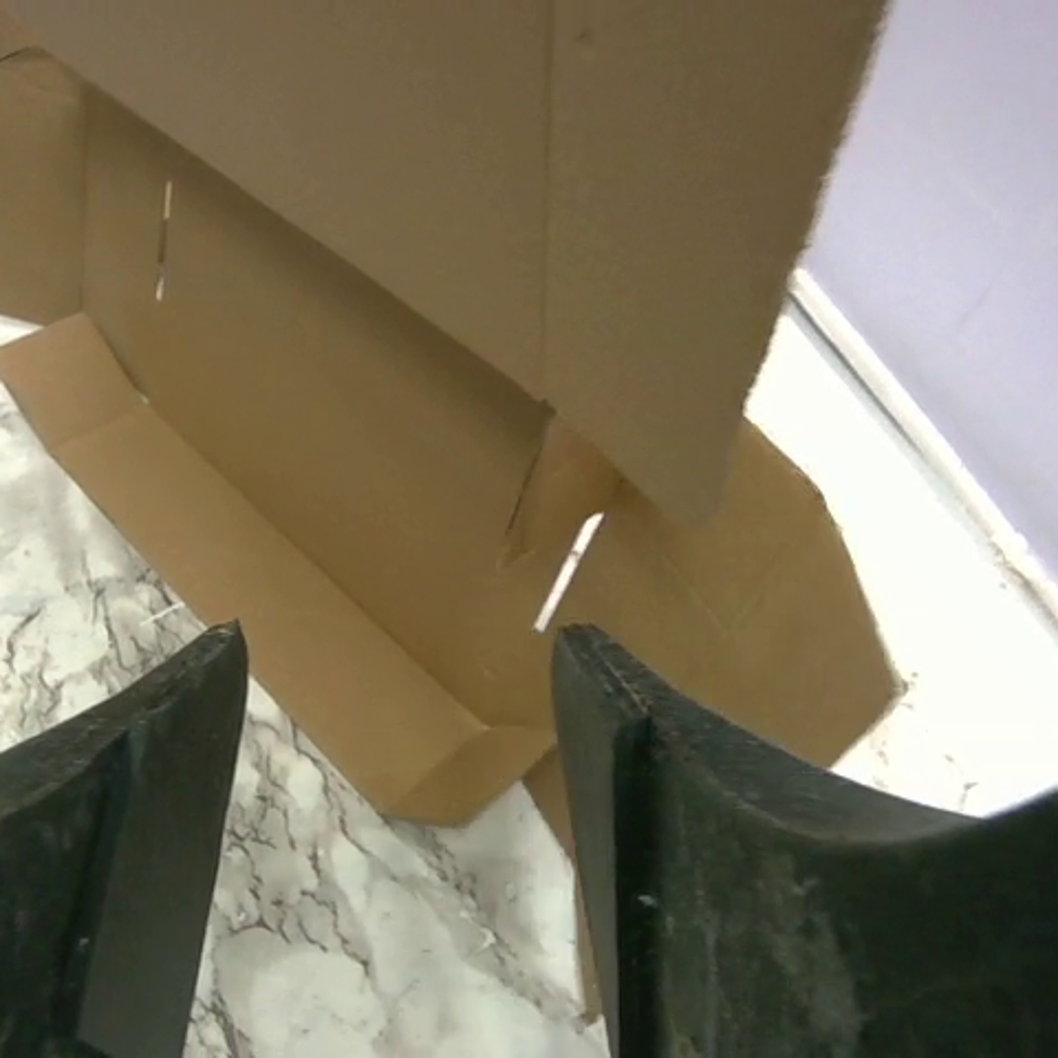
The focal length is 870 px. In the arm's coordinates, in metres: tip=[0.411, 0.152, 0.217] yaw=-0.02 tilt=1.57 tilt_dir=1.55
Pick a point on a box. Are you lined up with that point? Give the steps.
Box: at (349, 395)
Spot straight below the gripper: (355, 951)
Error right in the image ≈ -0.014 m
Error up in the image ≈ 0.175 m
Image right, in the arm's axes = (cos(yaw), sin(yaw)) = (cos(-0.02), sin(-0.02)) = (1.000, -0.020)
Image up, in the arm's axes = (-sin(yaw), cos(yaw)) = (0.020, 1.000)
Move = error right × image right + error up × image up = -0.014 × (1.000, -0.020) + 0.175 × (0.020, 1.000) = (-0.011, 0.175) m
Goal = tip + move = (0.411, 0.152) + (-0.011, 0.175) = (0.400, 0.327) m
Distance to move = √((-0.011)² + 0.175²) = 0.175 m
Lined up (within 0.02 m)? 0.175 ≥ 0.02, so no
